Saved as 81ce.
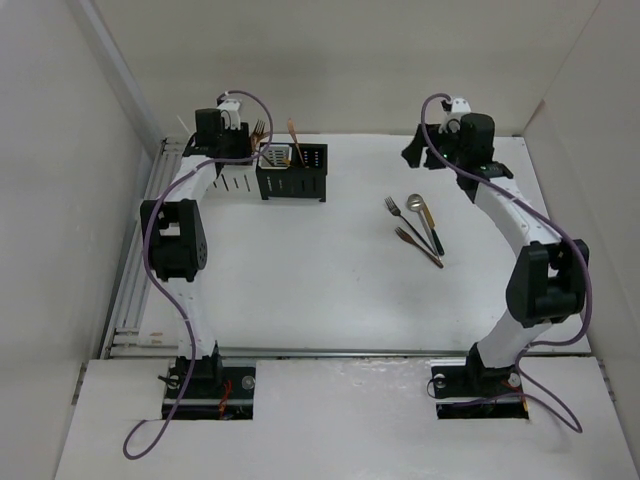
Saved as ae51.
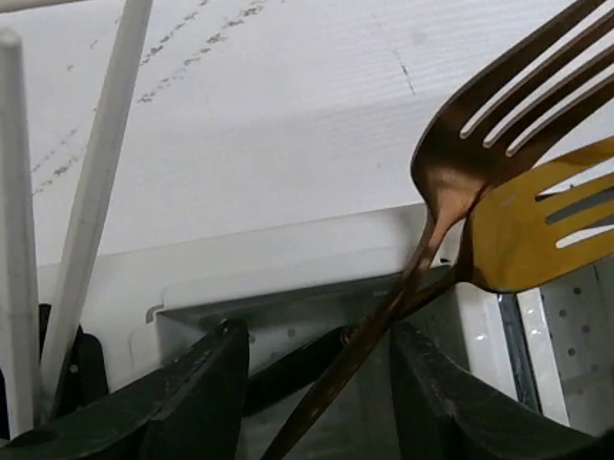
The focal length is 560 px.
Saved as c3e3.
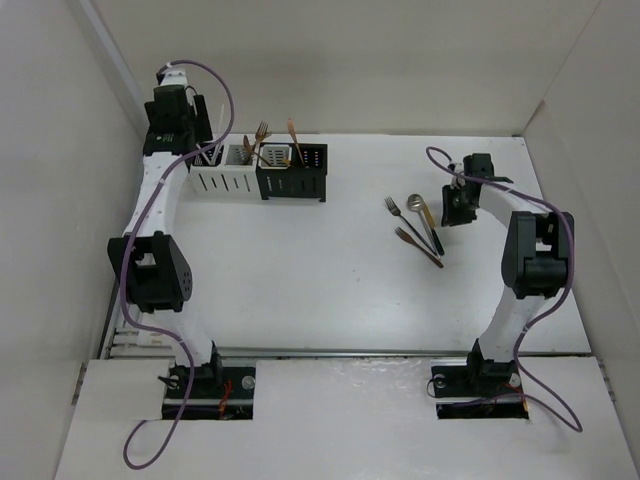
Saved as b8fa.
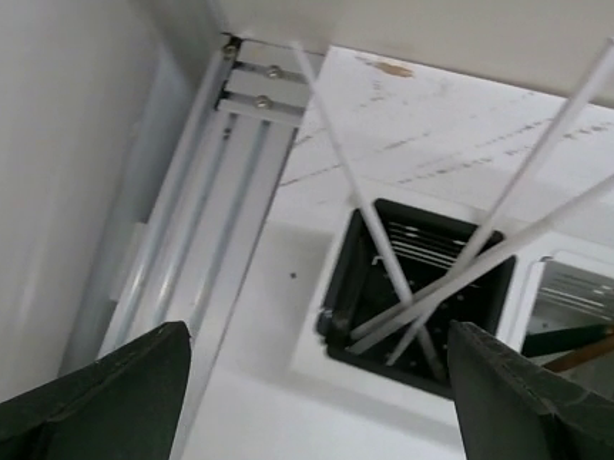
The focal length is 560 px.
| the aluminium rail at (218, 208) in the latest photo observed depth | 18 inches |
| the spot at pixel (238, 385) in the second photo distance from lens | 5 inches |
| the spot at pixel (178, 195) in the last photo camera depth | 20 inches |
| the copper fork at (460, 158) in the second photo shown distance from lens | 5 inches |
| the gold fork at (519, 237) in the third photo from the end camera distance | 5 inches |
